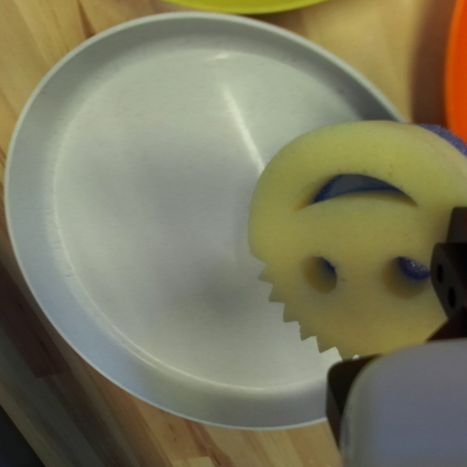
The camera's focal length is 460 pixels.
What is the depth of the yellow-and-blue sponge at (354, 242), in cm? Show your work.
Real size ≈ 9.1 cm
Edge pixels: (312, 336), (409, 124)
Size in pixels = √((409 - 312)² + (336 - 124)²) = 233 px
Depth = focal length × real size / size in pixels = 460 × 9.1 / 233 = 18.0 cm
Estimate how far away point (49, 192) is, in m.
0.278
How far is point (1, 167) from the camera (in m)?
0.284
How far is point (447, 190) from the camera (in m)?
0.150
